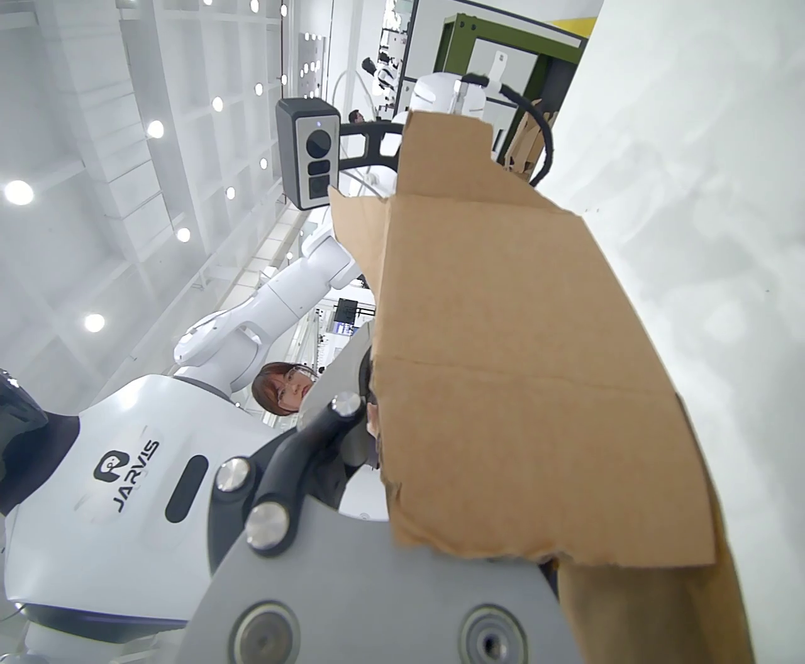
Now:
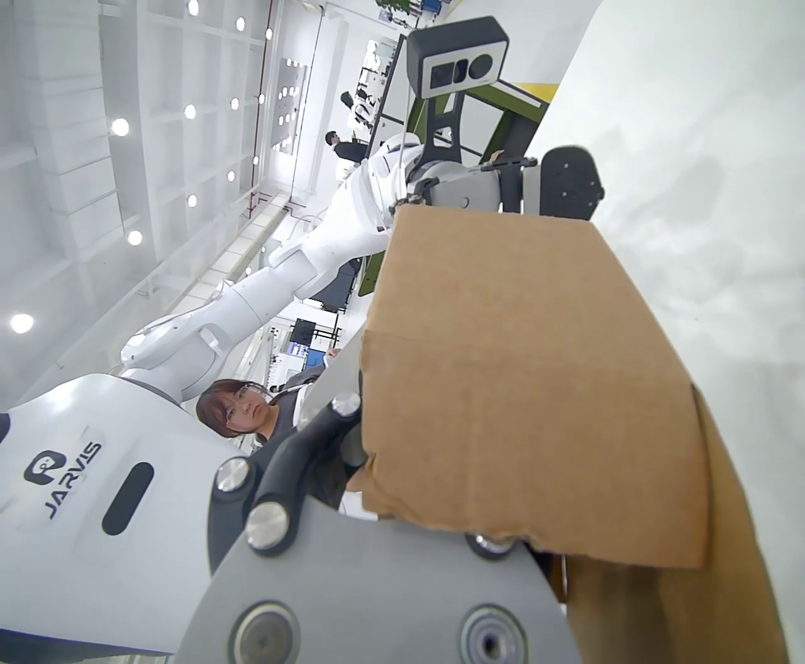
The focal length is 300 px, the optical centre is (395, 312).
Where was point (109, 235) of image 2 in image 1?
[161, 234]
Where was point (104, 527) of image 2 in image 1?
[167, 515]
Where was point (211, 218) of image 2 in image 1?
[250, 208]
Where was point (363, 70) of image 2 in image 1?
[384, 31]
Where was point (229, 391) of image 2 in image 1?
[280, 373]
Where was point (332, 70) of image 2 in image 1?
[351, 36]
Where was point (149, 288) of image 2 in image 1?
[203, 281]
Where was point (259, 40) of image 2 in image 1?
[275, 19]
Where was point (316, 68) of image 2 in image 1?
[334, 37]
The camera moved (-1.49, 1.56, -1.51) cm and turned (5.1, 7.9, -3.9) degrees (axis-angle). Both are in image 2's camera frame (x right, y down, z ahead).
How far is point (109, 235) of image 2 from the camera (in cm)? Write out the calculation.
Same point in image 1: (161, 234)
Lens distortion: too large to triangulate
Estimated depth ≈ 382.7 cm
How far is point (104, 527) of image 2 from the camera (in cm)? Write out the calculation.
Same point in image 1: (167, 515)
Lens distortion: too large to triangulate
Estimated depth ≈ 24.2 cm
